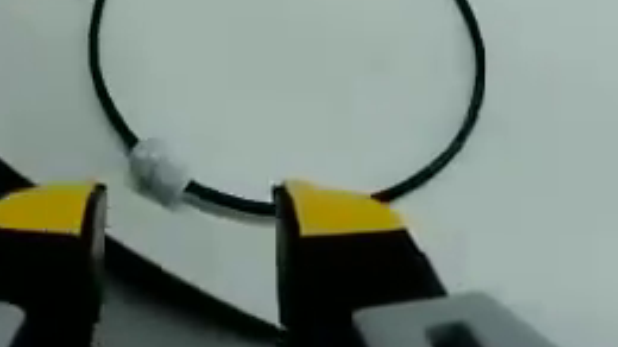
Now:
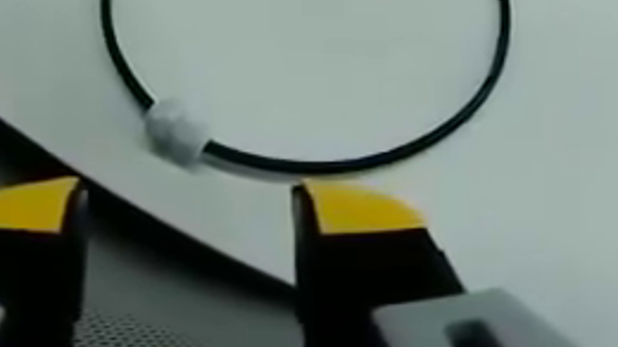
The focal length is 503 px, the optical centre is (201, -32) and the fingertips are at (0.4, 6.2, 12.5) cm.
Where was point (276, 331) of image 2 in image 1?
out of view
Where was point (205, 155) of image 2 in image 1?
[187, 195]
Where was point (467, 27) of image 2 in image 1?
[442, 77]
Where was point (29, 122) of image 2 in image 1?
[10, 150]
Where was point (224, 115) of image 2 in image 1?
[206, 156]
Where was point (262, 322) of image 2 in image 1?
out of view
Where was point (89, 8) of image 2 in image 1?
[76, 41]
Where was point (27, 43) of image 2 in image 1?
[13, 73]
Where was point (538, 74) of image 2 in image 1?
[513, 125]
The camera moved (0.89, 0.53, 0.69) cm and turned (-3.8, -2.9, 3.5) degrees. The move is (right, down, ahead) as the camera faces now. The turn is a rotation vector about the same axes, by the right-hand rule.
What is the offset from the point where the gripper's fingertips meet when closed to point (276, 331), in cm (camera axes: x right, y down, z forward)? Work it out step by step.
Match in image 1: out of view, so can't triangulate
Estimated depth: about 16.2 cm
Right of the camera: about 3.0 cm
Down from the camera: about 14.6 cm
Offset = (right, down, depth) - fingertips = (3.0, 14.6, 16.2) - (0.4, 6.2, 12.5) = (2.6, 8.4, 3.7) cm
Would closing now pinch that exact spot? no
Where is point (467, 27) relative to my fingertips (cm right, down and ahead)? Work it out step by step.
Match in image 1: (442, 77)
Lens distortion: too large to triangulate
Estimated depth: about 25.1 cm
Right of the camera: about 14.8 cm
Down from the camera: about 3.3 cm
Offset = (right, down, depth) - fingertips = (14.8, 3.3, 25.1) - (0.4, 6.2, 12.5) = (14.4, -2.9, 12.6) cm
Would closing now pinch that exact spot? no
